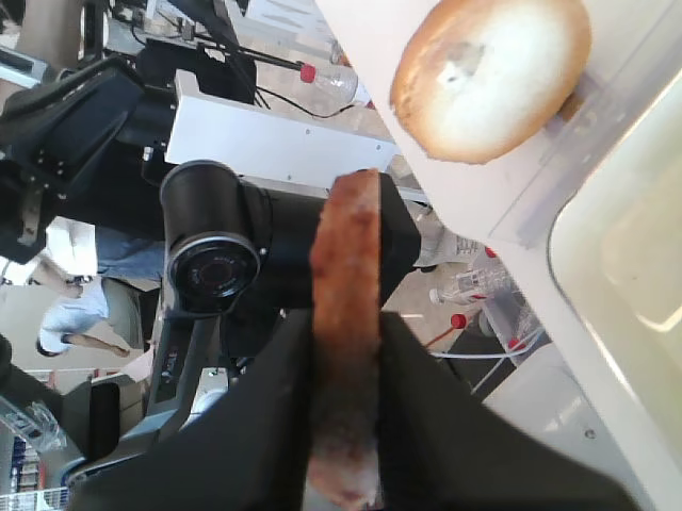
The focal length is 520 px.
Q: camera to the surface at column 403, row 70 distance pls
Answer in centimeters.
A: 24.3cm
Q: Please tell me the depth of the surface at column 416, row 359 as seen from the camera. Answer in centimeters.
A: 9.4cm
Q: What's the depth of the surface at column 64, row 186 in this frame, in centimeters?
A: 30.7cm
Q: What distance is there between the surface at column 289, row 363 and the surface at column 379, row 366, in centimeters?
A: 2.0cm
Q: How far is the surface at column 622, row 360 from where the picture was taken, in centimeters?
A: 21.9cm
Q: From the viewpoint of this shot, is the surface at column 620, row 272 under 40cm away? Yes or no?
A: Yes
